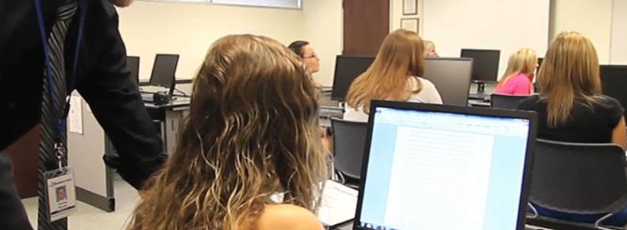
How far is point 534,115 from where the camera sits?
1.08 meters

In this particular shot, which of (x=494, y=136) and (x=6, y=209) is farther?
(x=6, y=209)

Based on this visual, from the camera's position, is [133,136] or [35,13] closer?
[35,13]

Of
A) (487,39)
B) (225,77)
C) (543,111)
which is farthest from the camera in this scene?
(487,39)

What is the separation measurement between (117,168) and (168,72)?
14.4 feet

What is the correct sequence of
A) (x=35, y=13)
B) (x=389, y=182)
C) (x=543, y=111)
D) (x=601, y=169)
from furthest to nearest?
(x=543, y=111) → (x=601, y=169) → (x=389, y=182) → (x=35, y=13)

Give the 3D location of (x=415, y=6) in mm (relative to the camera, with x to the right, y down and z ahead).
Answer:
(1353, -1436, 7492)

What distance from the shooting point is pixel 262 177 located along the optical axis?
86 centimetres

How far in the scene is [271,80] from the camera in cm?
87

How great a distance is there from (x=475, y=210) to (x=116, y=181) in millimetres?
3864

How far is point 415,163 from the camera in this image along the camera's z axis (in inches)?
46.5

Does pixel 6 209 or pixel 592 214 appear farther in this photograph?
pixel 592 214

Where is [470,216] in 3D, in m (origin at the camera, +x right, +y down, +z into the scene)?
(0.30, 0.19, 1.12)

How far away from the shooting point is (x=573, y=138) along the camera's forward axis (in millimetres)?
2382

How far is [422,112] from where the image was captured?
3.88 feet

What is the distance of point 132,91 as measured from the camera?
4.48ft

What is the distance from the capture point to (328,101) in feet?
14.4

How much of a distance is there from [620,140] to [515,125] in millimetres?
1611

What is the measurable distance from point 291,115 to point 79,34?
1.79 ft

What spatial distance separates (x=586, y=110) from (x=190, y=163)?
1.94 metres

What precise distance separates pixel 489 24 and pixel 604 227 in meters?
4.84

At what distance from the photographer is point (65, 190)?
1205mm

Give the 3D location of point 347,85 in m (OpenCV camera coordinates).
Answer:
(0.23, -0.21, 3.98)
